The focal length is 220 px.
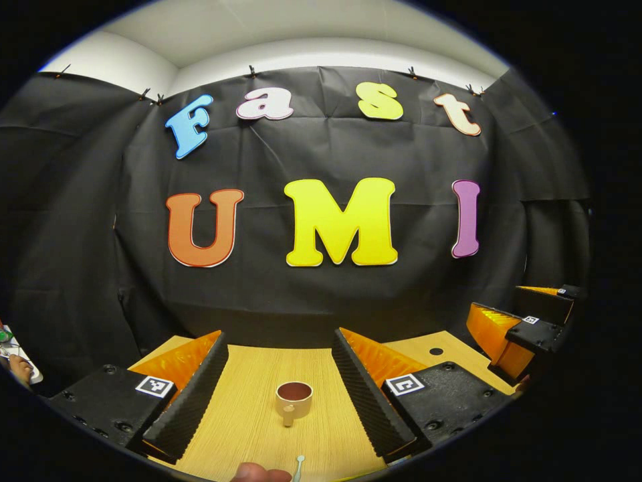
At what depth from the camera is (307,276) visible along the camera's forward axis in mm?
608

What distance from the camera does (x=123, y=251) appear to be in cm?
52.2

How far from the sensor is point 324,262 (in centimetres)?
61.6

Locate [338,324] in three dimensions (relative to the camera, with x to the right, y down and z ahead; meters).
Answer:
(0.063, 0.289, 0.614)

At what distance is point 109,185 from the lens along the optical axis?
476 mm

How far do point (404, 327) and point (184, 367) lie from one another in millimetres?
708

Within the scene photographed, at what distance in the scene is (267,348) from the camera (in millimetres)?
598

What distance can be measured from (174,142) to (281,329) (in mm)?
874

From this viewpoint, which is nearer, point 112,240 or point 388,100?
point 112,240

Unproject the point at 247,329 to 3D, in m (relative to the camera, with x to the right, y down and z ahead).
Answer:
(-0.225, 0.321, 0.595)

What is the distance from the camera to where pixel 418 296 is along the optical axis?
622 millimetres

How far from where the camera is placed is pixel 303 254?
0.61m

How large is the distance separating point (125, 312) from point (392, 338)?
3.195 ft

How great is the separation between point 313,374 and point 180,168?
870 mm

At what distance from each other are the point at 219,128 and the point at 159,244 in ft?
1.74

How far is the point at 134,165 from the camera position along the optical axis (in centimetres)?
55.0

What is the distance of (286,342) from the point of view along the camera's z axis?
24.02 inches

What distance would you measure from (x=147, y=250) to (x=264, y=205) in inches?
17.71

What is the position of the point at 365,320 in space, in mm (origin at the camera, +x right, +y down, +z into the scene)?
(148, 280, 621)
